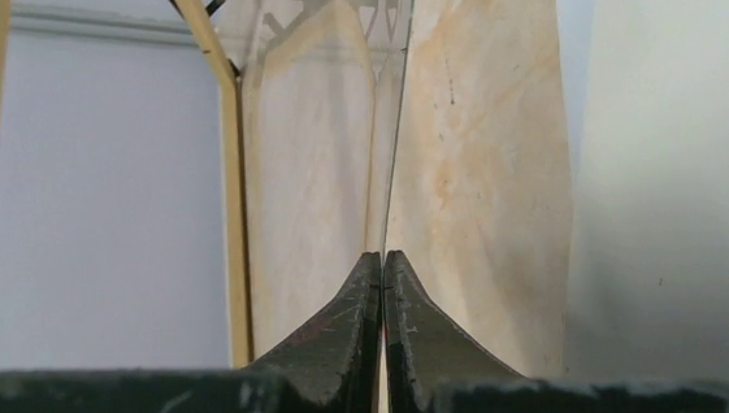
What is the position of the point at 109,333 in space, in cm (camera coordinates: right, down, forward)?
(-31.8, 15.8, 72.8)

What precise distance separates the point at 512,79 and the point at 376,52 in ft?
0.35

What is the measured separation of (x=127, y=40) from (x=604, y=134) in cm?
89.5

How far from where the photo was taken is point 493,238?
0.519 feet

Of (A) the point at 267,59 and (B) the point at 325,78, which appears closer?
(B) the point at 325,78

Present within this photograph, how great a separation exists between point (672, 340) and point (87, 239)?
2.562ft

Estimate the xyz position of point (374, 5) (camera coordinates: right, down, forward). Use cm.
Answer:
(0.5, -8.9, 24.6)

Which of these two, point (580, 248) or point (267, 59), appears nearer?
point (580, 248)

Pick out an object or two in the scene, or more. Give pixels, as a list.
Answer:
- thin clear sheet (399, 66)

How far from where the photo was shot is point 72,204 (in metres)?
0.77

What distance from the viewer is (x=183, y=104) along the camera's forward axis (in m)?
0.86

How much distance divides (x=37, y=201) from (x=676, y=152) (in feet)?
2.67

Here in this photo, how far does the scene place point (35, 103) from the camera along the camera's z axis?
0.79 meters

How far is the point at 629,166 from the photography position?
10.4 cm

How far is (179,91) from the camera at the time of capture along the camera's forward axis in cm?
87.1

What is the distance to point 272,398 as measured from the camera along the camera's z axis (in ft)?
0.11

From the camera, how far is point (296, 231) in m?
0.38

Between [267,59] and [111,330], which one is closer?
[267,59]
